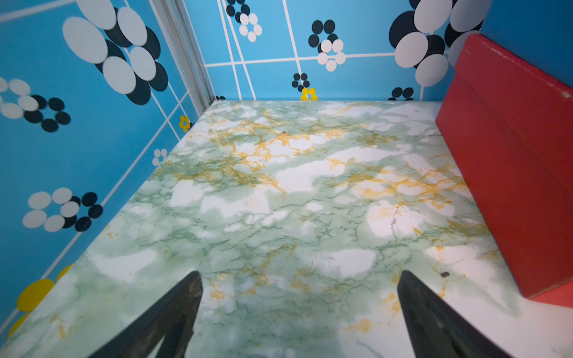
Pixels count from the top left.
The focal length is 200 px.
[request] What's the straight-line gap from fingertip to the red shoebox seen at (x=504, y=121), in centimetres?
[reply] 23.3
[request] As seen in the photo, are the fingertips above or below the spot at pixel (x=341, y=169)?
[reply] below
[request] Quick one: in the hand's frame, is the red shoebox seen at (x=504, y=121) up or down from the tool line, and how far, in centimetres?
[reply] up: 4.0
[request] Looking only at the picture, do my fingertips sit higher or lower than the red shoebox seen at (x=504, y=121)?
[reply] lower
